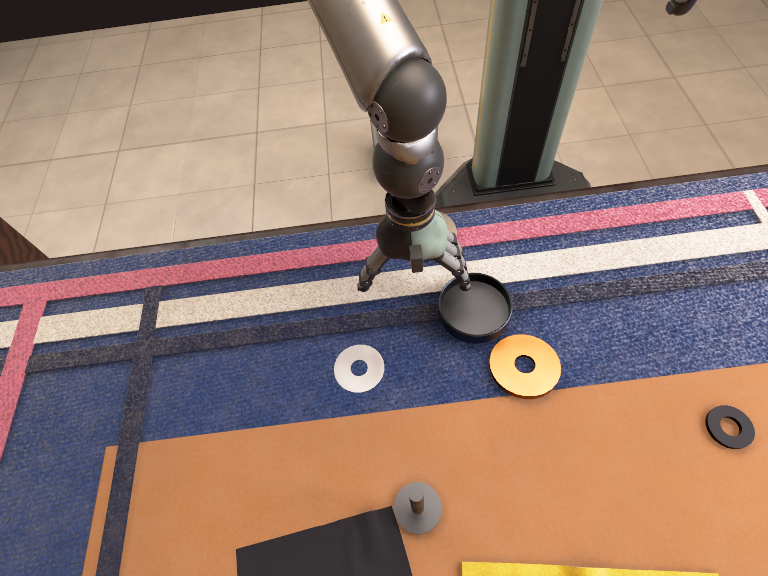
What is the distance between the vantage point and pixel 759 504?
1.942 ft

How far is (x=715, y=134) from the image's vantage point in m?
1.882

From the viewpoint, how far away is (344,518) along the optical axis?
24.30 inches

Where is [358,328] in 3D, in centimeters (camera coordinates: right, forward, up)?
(-4.0, 75.2, -6.3)

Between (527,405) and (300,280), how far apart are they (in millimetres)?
406

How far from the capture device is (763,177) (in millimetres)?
848

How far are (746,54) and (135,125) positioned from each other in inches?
106.38

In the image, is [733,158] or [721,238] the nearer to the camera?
[721,238]

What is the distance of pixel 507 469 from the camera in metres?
0.634

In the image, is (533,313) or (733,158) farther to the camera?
(733,158)

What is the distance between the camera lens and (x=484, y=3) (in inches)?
96.46

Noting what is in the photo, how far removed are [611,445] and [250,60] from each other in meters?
2.357

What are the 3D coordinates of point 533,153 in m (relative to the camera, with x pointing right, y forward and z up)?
(0.423, 1.370, 0.380)

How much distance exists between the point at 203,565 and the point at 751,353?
2.605ft

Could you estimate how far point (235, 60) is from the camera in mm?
2363

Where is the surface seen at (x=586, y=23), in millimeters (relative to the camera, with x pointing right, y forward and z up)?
(439, 1052, 574)

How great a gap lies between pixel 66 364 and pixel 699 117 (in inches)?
88.94

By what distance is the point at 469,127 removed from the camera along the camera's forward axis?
2.004 metres

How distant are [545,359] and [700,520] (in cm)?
25.9

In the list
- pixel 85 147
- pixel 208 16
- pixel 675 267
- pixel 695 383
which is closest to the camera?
pixel 695 383

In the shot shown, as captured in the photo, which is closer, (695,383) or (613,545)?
(613,545)

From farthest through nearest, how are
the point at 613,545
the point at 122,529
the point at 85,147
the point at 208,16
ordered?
1. the point at 208,16
2. the point at 85,147
3. the point at 122,529
4. the point at 613,545

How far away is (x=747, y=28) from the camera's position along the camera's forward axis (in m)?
2.194
